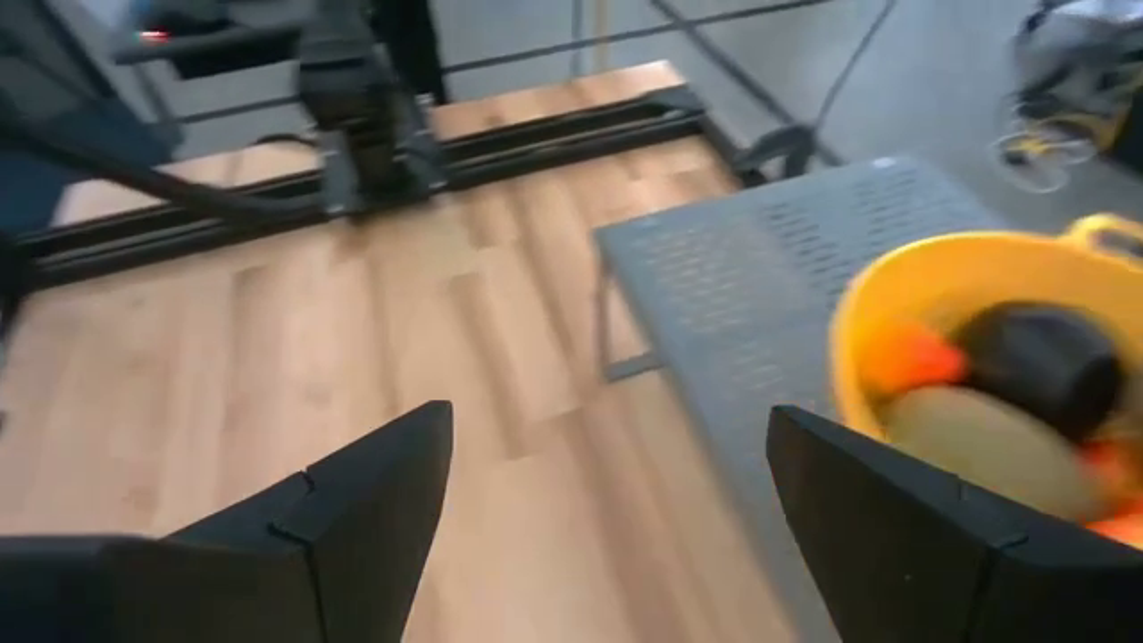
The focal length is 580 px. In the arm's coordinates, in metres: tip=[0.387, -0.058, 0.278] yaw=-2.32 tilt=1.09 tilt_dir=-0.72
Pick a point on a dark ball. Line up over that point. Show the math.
Dark ball: at (1040, 349)
Where the gripper would land: below the image
Error right in the image ≈ 0.159 m
Error up in the image ≈ 0.074 m
Image right, in the arm's axes = (cos(yaw), sin(yaw)) = (cos(-2.32), sin(-2.32)) = (-0.681, -0.732)
Image up, in the arm's axes = (-sin(yaw), cos(yaw)) = (0.732, -0.681)
Move = error right · image right + error up · image up = 0.159 · (-0.681, -0.732) + 0.074 · (0.732, -0.681) = (-0.054, -0.167) m
Goal = tip + move = (0.387, -0.058) + (-0.054, -0.167) = (0.333, -0.225) m
Length of the move = √((-0.054)² + (-0.167)²) = 0.176 m
Lined up before the move (within 0.02 m)? 0.176 ≥ 0.02, so no
